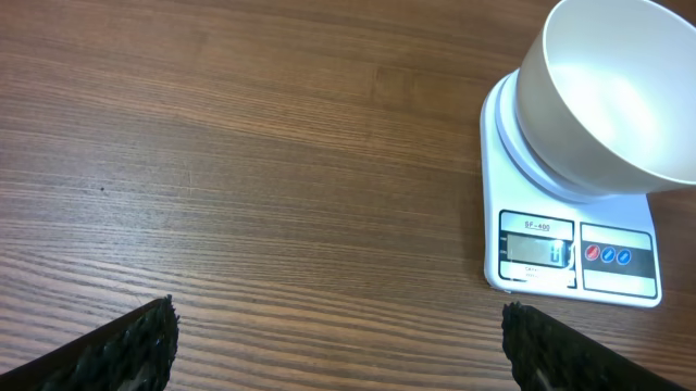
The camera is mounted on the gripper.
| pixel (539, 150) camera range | 26.6 centimeters |
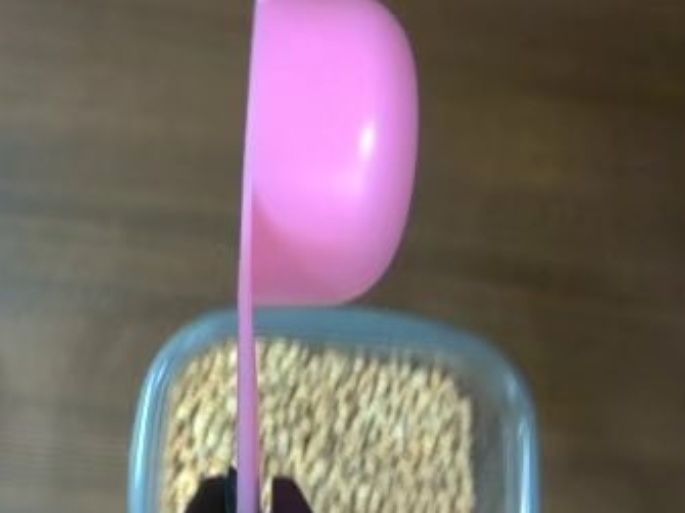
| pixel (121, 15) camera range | 37.9 centimeters |
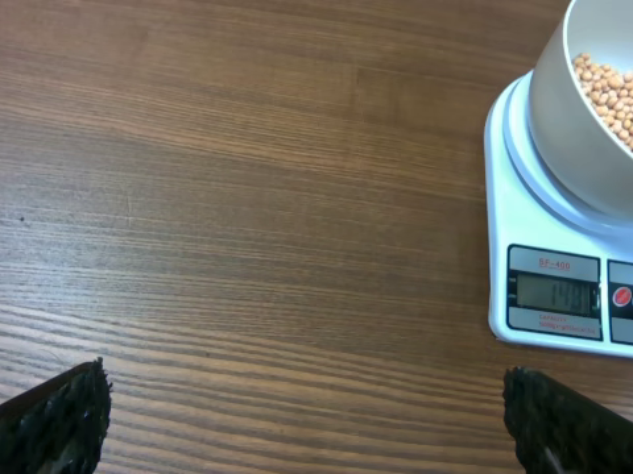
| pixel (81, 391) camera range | 8.4 centimeters |
